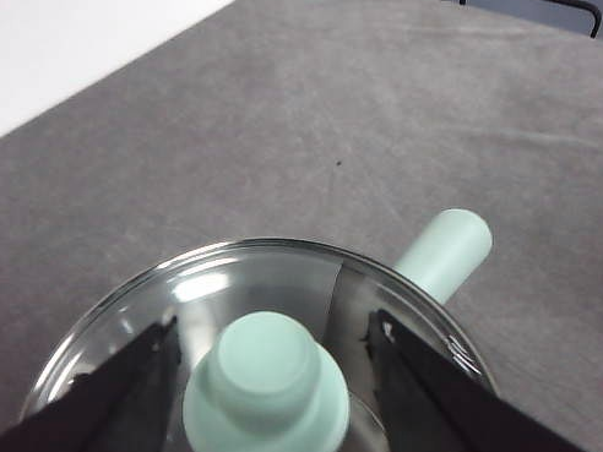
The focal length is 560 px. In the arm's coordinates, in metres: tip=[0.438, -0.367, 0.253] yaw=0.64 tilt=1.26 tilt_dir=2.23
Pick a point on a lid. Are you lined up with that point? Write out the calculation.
Lid: at (329, 287)
Spot straight below the gripper: (289, 435)
Error right in the image ~ 0.018 m
Error up in the image ~ 0.083 m
Image right, in the arm's axes = (cos(yaw), sin(yaw)) = (cos(0.64), sin(0.64)) = (0.802, 0.597)
Image up, in the arm's axes = (-sin(yaw), cos(yaw)) = (-0.597, 0.802)
Move = error right * image right + error up * image up = 0.018 * (0.802, 0.597) + 0.083 * (-0.597, 0.802) = (-0.035, 0.077) m
Target = tip + move = (0.438, -0.367) + (-0.035, 0.077) = (0.403, -0.290) m
Length of the move = sqrt((-0.035)**2 + 0.077**2) = 0.085 m
Lined up (within 0.02 m)? 0.085 >= 0.02, so no
